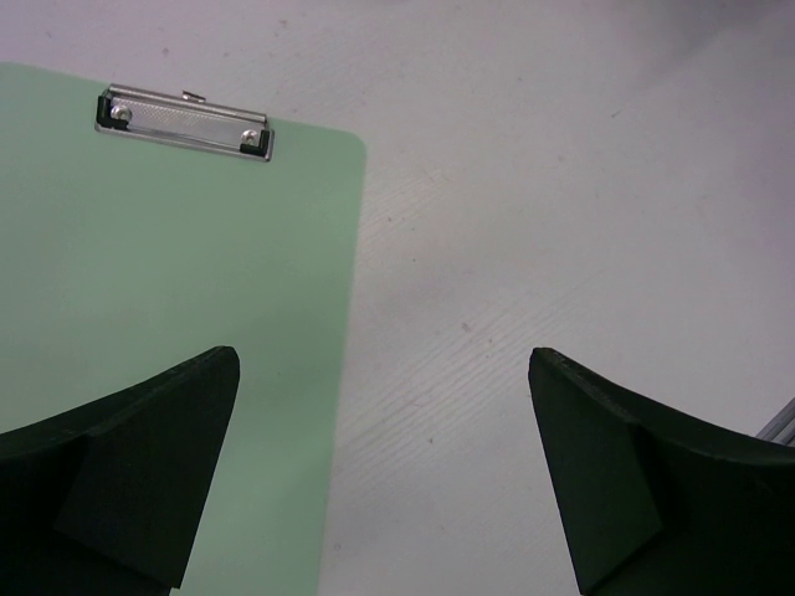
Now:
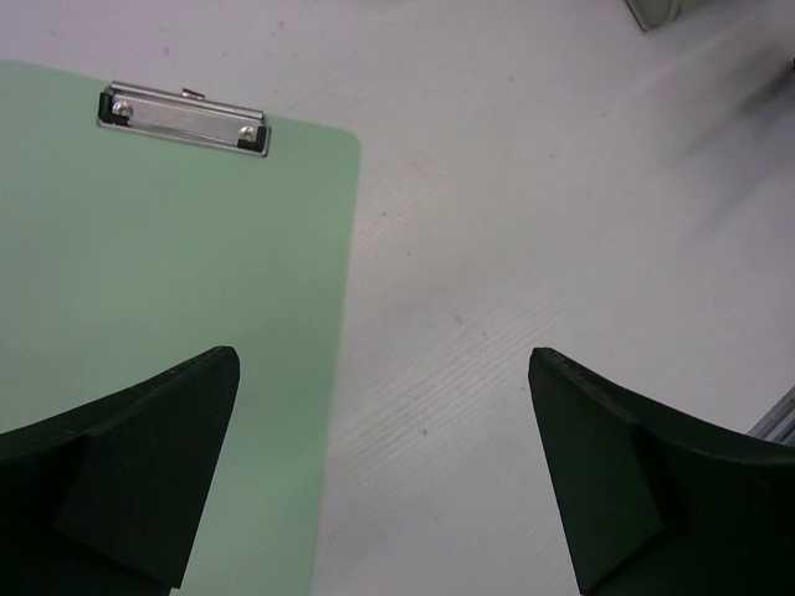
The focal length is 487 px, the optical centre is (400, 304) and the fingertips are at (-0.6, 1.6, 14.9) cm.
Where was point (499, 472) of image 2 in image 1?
[506, 480]
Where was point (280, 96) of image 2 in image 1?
[283, 98]
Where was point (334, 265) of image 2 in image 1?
[339, 271]
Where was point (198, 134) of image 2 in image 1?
[199, 139]
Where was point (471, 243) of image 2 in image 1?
[478, 249]
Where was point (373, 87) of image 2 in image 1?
[378, 88]
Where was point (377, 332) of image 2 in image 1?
[382, 339]
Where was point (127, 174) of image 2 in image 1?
[127, 180]
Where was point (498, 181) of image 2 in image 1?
[506, 185]
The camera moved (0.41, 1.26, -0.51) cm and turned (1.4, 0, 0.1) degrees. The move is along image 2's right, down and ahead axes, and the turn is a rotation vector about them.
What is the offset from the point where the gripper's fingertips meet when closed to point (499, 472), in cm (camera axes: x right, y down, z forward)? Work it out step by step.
Match in image 1: (506, 480)
Lens distortion: small
Without the rotation = (506, 480) rotated by (-1.4, 0, -0.1) degrees = (507, 493)
Disparity in y = 493 - 472 = 21 px
Pixels from centre = 493 - 304 = 189 px
Depth = (focal length * move down - pixels from centre * move ahead) / disparity = (487 * 1.26 - 189 * (-0.51)) / 21 = (613.62 - (-96.39)) / 21 = 710.01 / 21 = 33.8 cm
Right of the camera = (x - centre x) * depth / focal length = (499 - 400) * 33.8 / 487 = 6.9 cm
Down from the camera = (y - centre y) * depth / focal length = (472 - 304) * 33.8 / 487 = 11.7 cm
From the fingertips = (right, down, depth) - fingertips = (6.9, 11.7, 33.8) - (-0.6, 1.6, 14.9) = (7.5, 10.1, 18.9) cm
Between the fingers? no
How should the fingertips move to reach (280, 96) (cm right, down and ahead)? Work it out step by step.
Match in image 1: (283, 98)
Lens distortion: small
Without the rotation = (283, 98) rotated by (-1.4, 0, -0.1) degrees = (284, 112)
Disparity in y = 112 - 96 = 16 px
Pixels from centre = 112 - 304 = -192 px
Depth = (focal length * move down - pixels from centre * move ahead) / disparity = (487 * 1.26 - (-192) * (-0.51)) / 16 = (613.62 - 97.92) / 16 = 515.7 / 16 = 32.2 cm
Right of the camera: about -8.1 cm
Down from the camera: about -13.9 cm
From the fingertips = (right, down, depth) - fingertips = (-8.1, -13.9, 32.2) - (-0.6, 1.6, 14.9) = (-7.5, -15.5, 17.3) cm
Between the fingers? no
